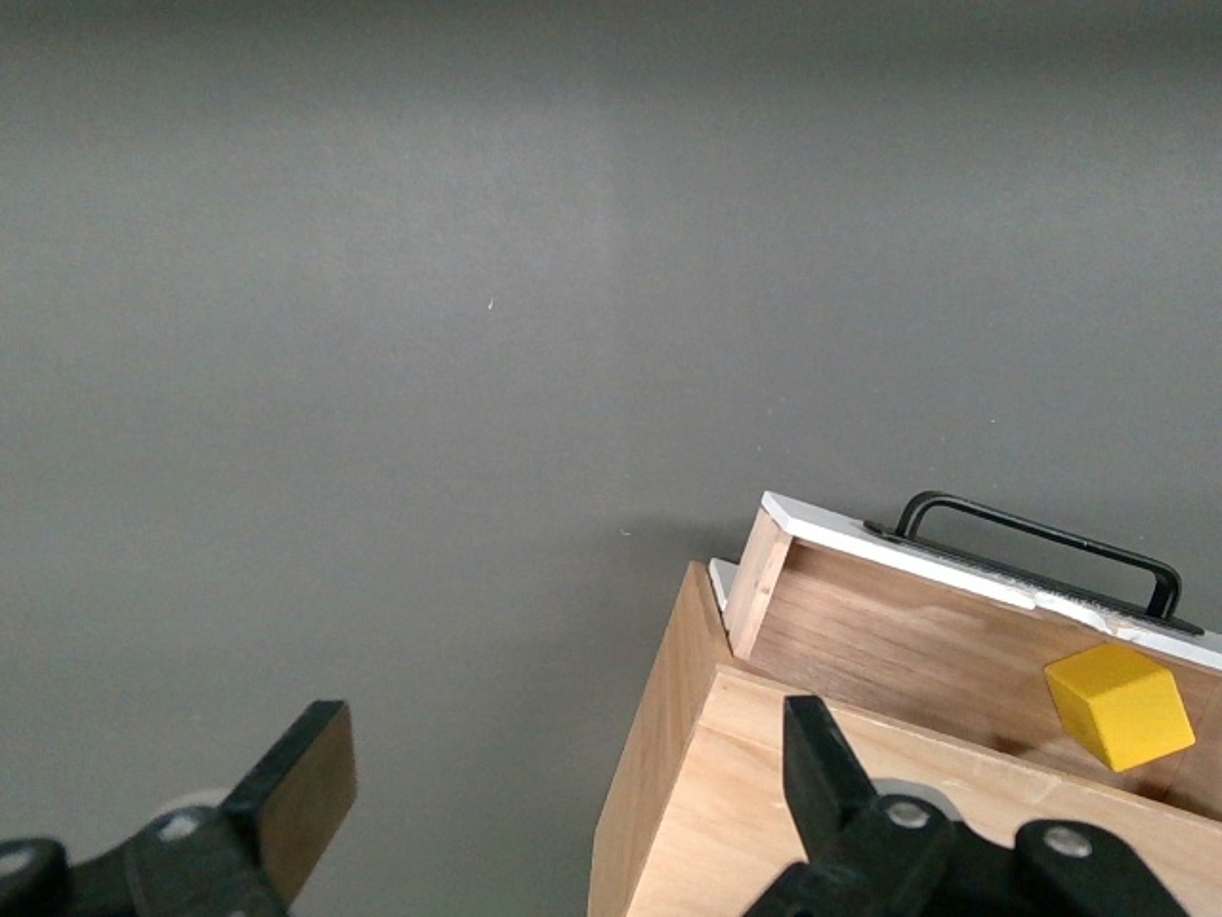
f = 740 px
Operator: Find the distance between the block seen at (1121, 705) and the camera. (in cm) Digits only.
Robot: 40.8
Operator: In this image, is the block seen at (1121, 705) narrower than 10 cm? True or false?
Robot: True
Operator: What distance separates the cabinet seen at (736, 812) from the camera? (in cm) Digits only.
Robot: 39.5
